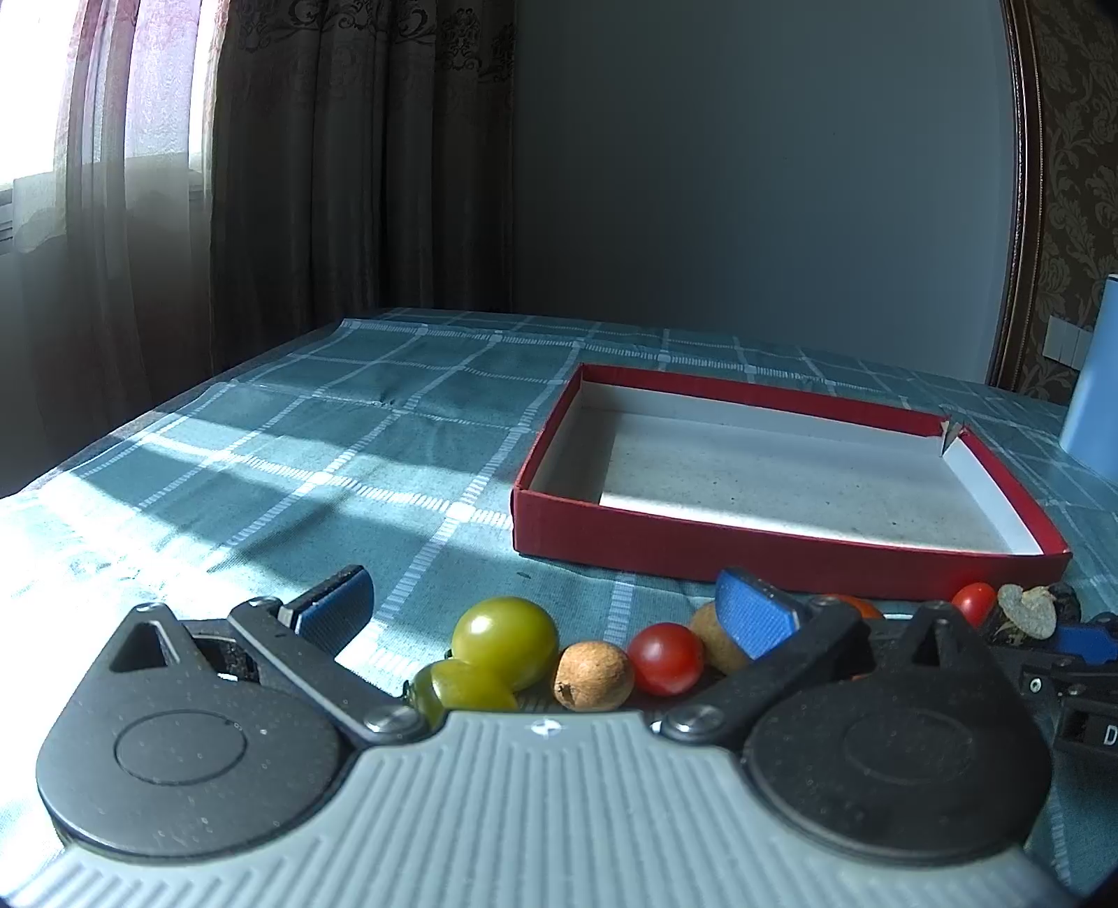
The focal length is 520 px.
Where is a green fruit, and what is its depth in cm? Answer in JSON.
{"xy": [506, 635], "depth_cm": 15.4}
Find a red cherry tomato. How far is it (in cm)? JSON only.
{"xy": [665, 654], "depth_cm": 15.8}
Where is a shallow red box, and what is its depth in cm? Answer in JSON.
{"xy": [689, 477], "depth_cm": 29.7}
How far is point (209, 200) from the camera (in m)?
0.587
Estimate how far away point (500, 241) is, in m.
1.286
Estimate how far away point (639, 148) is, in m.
1.076
